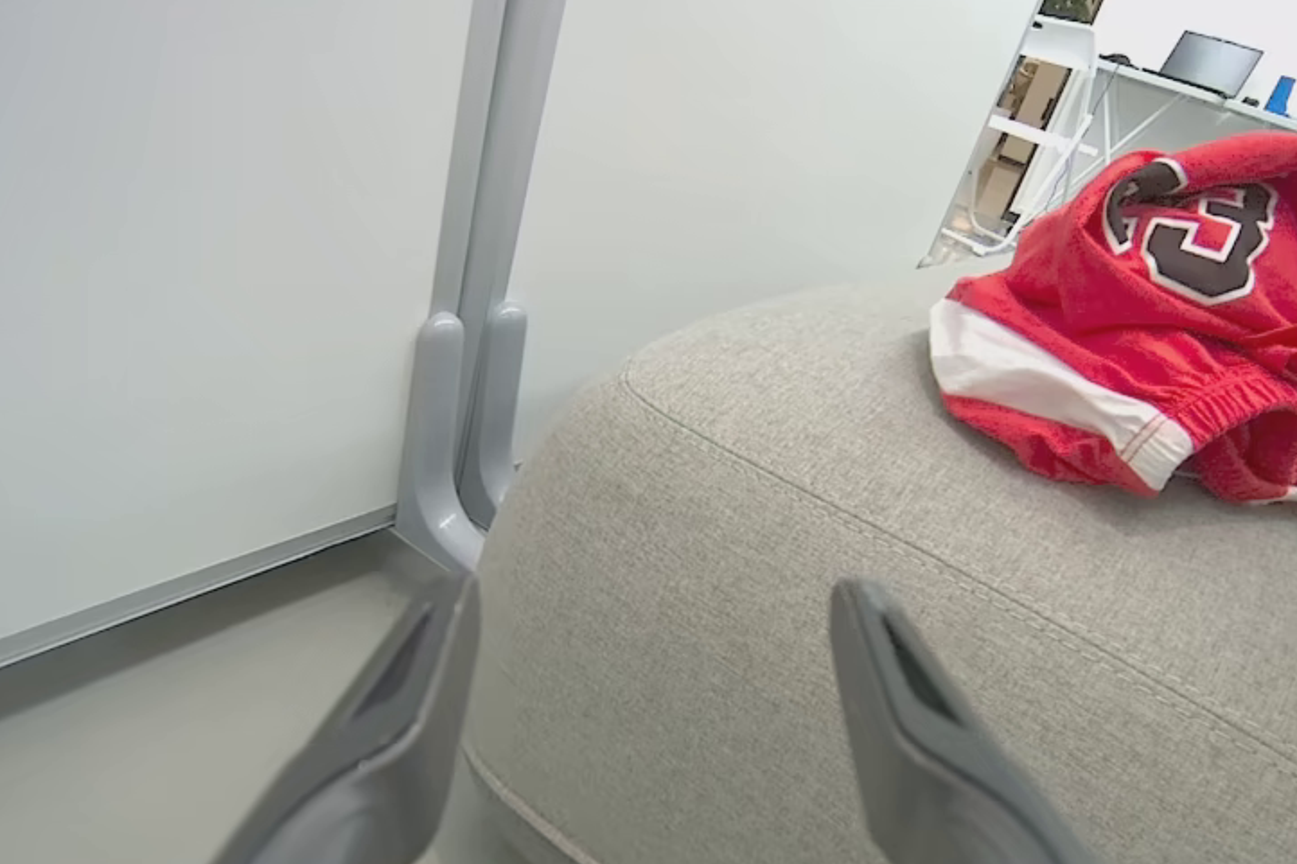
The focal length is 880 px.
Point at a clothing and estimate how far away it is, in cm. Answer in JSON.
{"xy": [1168, 354], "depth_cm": 31.3}
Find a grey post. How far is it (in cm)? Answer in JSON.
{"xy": [485, 297], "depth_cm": 65.4}
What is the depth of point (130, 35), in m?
0.38
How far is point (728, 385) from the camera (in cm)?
37.6
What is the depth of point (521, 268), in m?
0.67
